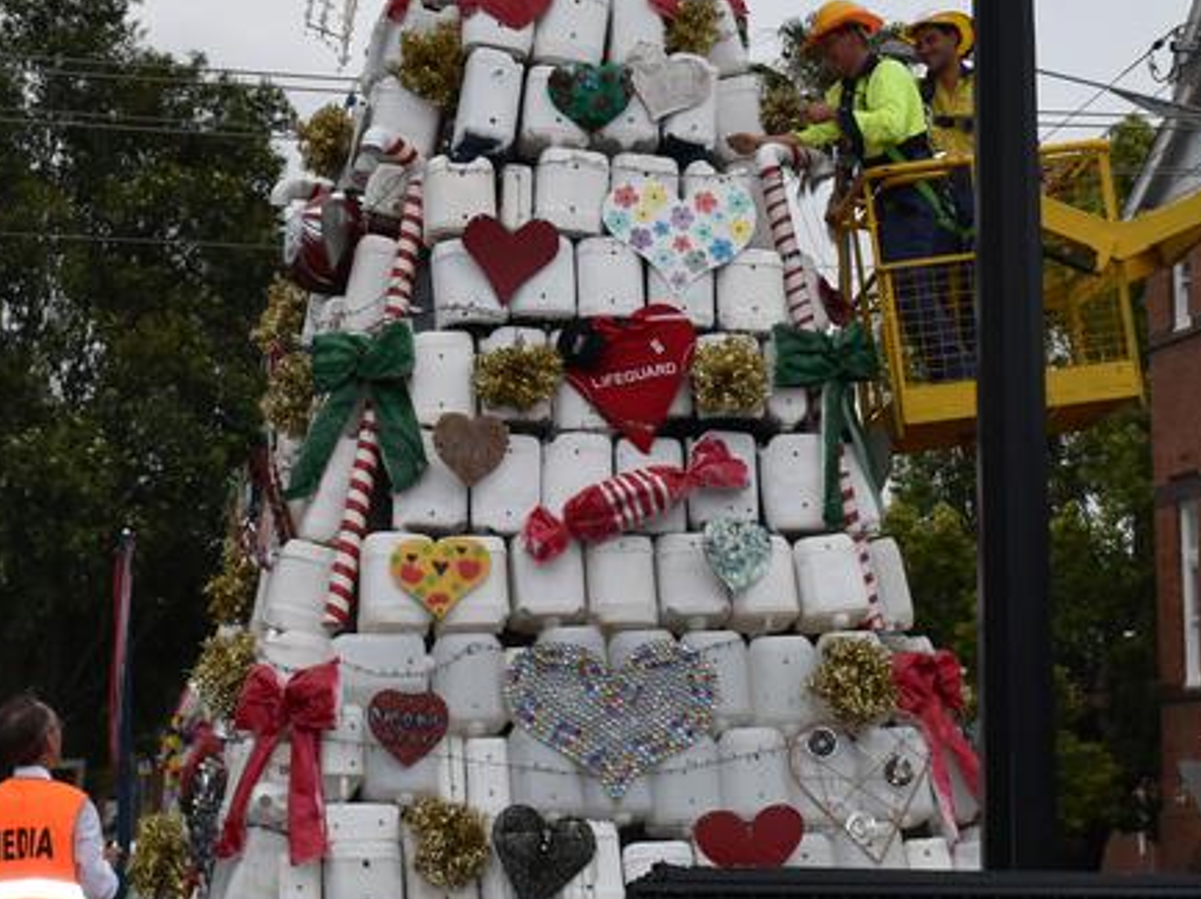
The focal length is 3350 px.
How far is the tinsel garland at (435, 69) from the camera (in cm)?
1408.6
